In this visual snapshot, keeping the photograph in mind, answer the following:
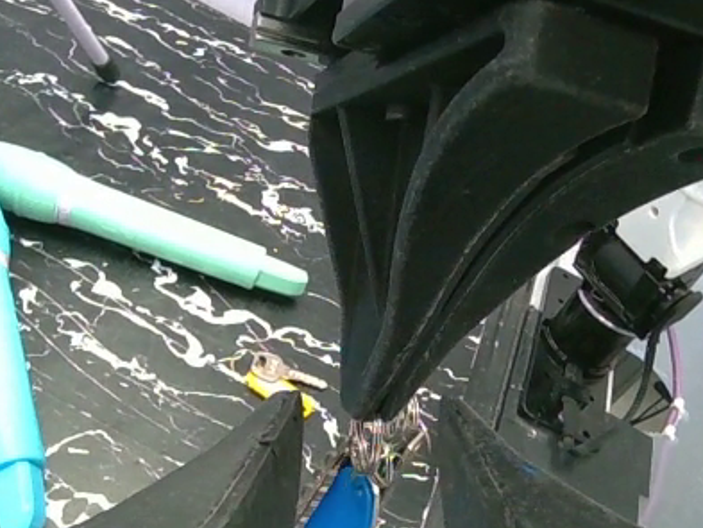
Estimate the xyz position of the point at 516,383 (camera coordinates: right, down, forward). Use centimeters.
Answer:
(13.0, 9.4, 54.3)

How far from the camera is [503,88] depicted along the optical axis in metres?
0.092

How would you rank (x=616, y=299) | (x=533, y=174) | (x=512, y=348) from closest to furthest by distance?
(x=533, y=174)
(x=616, y=299)
(x=512, y=348)

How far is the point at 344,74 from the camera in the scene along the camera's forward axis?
0.509 ft

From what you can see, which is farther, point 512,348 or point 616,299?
point 512,348

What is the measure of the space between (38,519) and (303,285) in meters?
0.240

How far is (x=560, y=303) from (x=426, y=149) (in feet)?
1.773

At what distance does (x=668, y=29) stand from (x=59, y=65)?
24.87 inches

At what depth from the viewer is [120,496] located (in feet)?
1.235

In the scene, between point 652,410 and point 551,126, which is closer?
point 551,126

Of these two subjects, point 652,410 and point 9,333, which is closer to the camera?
point 9,333

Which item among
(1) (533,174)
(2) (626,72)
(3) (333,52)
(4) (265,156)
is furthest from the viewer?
(4) (265,156)

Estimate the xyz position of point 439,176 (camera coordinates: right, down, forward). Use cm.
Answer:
(1.5, -1.4, 11.7)

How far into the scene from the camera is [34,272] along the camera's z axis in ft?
1.522

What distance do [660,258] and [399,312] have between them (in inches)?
14.92

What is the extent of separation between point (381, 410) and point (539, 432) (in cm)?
37.7

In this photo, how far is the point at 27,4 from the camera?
0.684m

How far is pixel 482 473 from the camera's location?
0.095 metres

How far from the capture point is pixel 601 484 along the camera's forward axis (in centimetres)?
49.9

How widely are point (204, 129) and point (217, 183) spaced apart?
0.074 meters

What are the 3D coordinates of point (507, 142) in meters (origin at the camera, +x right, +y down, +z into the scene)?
(0.023, -0.018, 0.106)

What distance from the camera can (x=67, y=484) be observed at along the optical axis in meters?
0.371

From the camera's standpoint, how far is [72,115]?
0.592 meters
